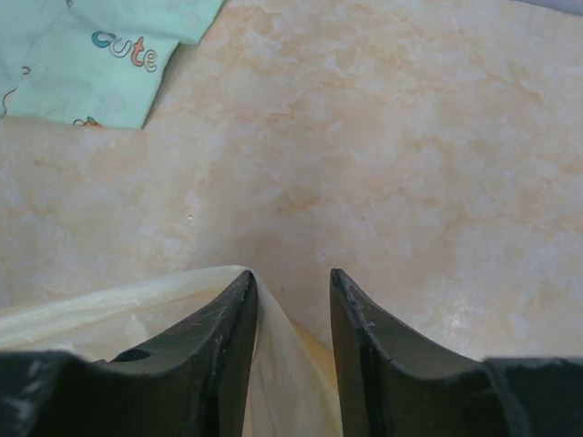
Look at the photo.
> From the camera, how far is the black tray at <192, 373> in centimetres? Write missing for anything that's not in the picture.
missing
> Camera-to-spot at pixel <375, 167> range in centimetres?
39.6 centimeters
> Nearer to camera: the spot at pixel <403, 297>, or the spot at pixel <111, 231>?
the spot at pixel <403, 297>
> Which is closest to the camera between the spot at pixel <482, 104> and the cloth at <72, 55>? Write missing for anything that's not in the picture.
the spot at pixel <482, 104>
